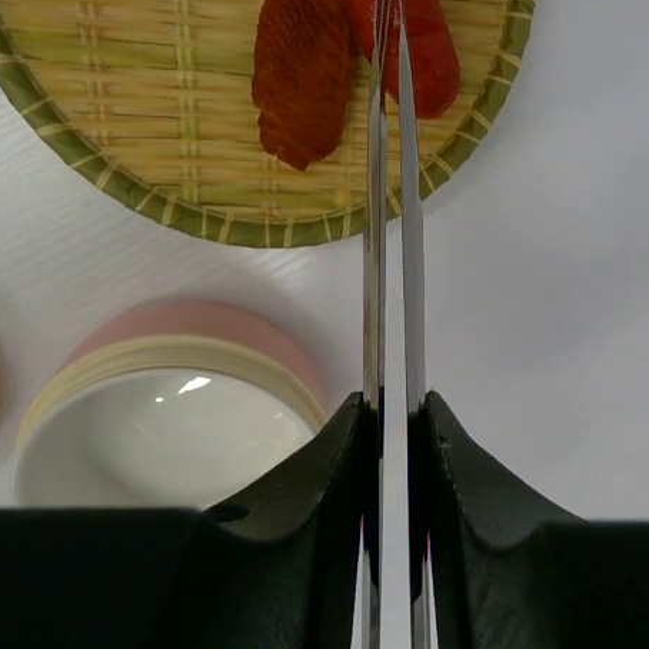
Input: From the tips of the fingers, how far forward along the approach axis is the woven plate at x=126, y=72?
Output: 10.2 centimetres.
Input: For the next grasp on the woven plate at x=126, y=72, shift left or shift right?
Output: Left.
